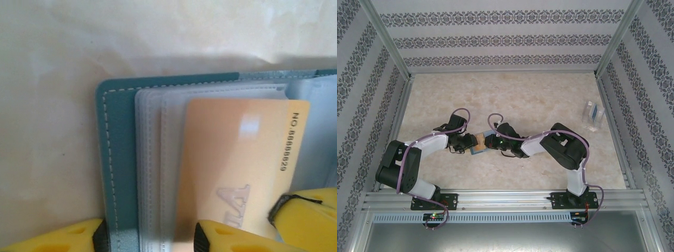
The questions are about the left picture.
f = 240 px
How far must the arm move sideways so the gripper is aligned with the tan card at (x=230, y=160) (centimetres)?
Approximately 3.0 centimetres to the right.

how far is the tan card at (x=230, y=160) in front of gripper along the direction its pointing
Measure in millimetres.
7 millimetres ahead.

